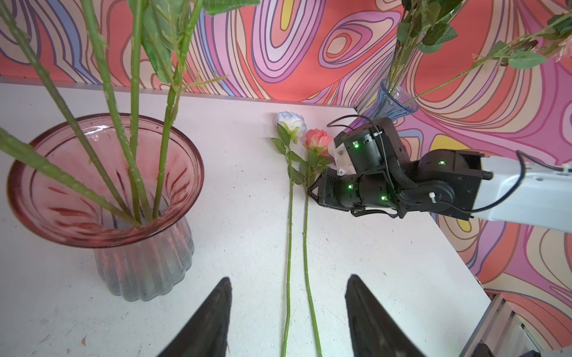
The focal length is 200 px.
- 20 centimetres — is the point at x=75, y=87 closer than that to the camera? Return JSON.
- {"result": false}
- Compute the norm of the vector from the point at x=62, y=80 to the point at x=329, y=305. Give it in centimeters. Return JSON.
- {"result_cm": 65.5}
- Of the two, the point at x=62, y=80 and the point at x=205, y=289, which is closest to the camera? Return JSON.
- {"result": "point at x=205, y=289"}
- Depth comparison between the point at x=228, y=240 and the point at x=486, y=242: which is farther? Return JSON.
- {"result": "point at x=486, y=242"}
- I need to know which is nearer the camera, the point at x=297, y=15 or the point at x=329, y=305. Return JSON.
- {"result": "point at x=329, y=305"}
